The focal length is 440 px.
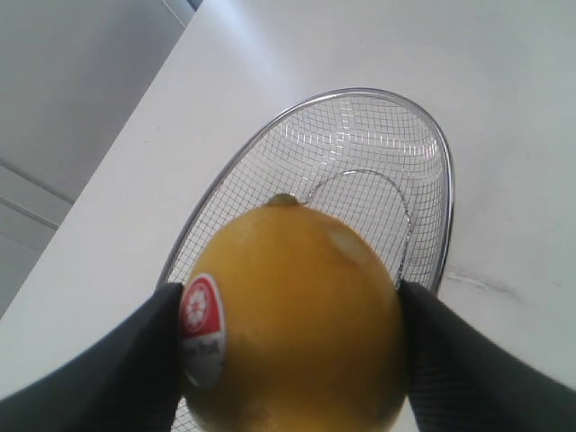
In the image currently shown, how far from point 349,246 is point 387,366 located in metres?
0.027

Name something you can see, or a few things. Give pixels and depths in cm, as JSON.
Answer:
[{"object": "basket", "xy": [445, 171], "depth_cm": 28.9}, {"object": "lemon", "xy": [292, 315], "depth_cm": 8.9}]

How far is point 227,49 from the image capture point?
619 millimetres

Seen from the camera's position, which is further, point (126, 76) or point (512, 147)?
point (126, 76)

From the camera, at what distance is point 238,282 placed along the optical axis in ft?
0.309

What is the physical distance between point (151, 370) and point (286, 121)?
0.324 meters

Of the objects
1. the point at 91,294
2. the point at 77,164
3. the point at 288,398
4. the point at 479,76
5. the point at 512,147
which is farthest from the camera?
the point at 77,164

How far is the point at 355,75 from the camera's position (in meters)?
0.470

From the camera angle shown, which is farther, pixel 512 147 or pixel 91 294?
pixel 91 294

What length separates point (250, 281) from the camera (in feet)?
0.306

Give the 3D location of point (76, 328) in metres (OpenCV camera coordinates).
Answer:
(-0.229, 0.145, 0.489)

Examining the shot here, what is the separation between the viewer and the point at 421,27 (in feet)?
1.508

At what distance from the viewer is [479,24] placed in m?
0.426

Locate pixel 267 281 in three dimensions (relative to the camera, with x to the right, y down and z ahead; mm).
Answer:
(-4, 18, 92)

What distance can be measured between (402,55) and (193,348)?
16.57 inches

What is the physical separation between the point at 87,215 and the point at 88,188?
0.048 meters

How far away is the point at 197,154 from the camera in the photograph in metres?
0.532

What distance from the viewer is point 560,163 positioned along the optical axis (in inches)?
12.75
